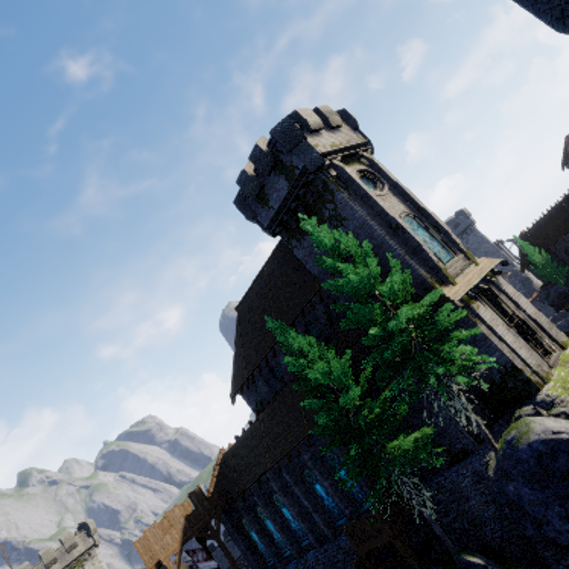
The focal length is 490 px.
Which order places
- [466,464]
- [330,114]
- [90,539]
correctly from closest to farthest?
[466,464], [330,114], [90,539]

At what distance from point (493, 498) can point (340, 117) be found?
75.5 ft

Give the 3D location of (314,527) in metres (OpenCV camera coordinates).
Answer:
(2.02, 16.11, 35.72)

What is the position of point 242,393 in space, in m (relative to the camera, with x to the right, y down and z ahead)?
(-3.35, 8.39, 40.63)

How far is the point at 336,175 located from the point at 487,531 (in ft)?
64.7

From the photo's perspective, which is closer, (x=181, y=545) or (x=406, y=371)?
(x=406, y=371)

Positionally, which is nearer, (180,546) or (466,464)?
(466,464)

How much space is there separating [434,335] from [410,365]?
7.22 feet

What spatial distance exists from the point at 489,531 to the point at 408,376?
33.6ft

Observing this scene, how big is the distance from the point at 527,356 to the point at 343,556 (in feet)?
58.5

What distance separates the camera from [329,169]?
28.6 metres

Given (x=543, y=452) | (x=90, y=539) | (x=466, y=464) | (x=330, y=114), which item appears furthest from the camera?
(x=90, y=539)

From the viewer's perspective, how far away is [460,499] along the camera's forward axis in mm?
25855

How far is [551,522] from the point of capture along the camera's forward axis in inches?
812

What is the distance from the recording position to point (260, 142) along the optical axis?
29829 mm

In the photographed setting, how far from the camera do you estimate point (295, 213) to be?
30.9m

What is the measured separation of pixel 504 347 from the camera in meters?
25.5

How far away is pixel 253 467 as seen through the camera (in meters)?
38.3

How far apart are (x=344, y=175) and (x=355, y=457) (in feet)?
50.1

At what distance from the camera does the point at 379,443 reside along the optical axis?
974 inches

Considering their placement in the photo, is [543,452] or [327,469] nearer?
[543,452]

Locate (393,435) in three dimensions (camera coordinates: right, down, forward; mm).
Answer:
(5412, 7282, 25539)

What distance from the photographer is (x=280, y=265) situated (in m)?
36.4
